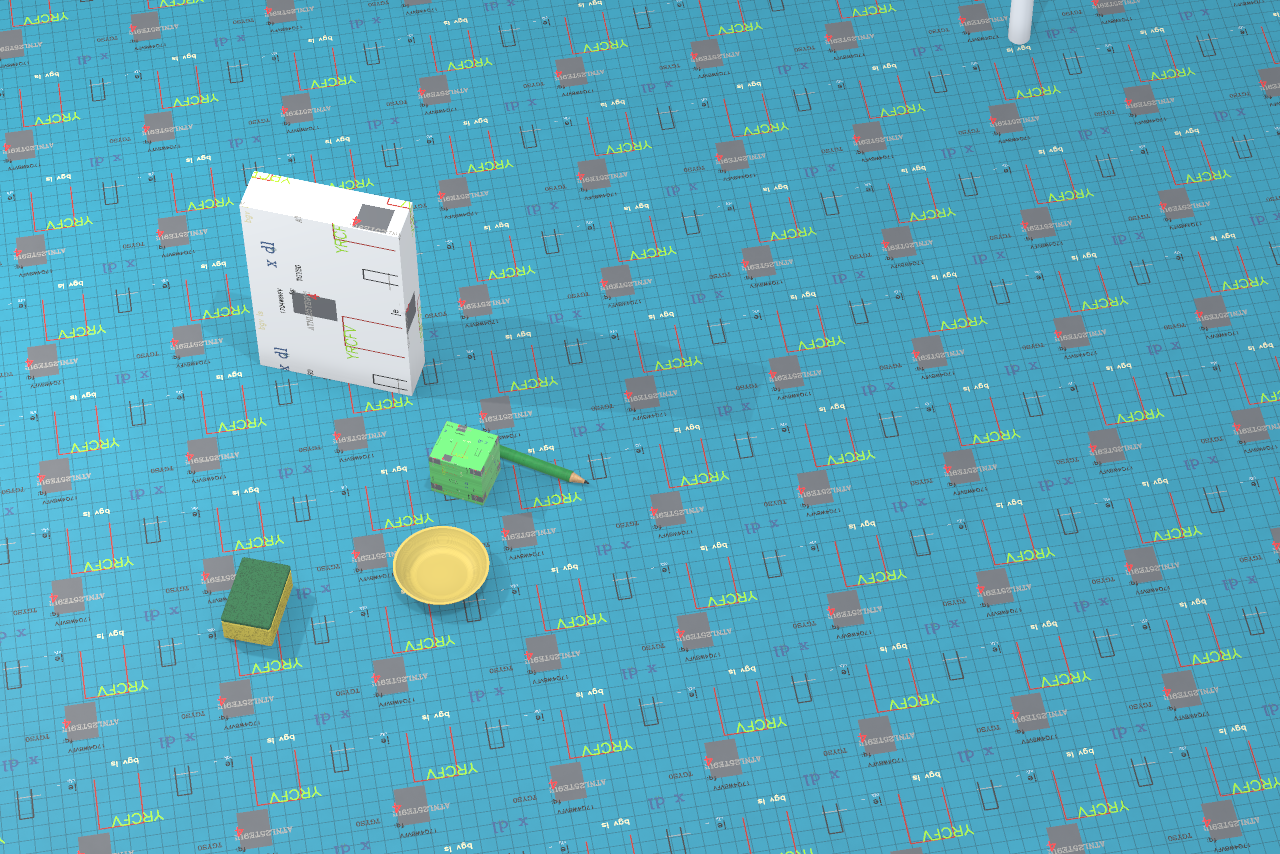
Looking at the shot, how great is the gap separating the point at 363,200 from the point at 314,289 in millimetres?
144

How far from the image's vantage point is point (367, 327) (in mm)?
4684

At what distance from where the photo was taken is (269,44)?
5.115 meters

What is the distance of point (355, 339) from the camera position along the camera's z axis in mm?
4709

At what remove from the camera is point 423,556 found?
15.157 feet

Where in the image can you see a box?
(464, 463)

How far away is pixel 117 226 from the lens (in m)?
4.932

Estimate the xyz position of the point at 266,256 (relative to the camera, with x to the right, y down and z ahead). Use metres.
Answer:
(-0.430, -0.196, 4.628)

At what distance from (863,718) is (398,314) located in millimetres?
717

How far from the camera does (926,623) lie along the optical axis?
14.975 ft

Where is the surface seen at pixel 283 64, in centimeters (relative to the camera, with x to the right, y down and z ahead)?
(-45.2, -45.9, 509.4)

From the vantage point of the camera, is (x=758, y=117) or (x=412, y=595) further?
(x=758, y=117)

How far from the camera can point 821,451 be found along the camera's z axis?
15.467 feet

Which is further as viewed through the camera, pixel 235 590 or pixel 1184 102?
pixel 1184 102

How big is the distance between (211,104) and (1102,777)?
1.452 m

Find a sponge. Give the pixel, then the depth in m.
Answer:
(257, 601), 4.542 m

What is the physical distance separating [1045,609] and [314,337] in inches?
35.95

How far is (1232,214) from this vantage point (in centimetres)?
493.2
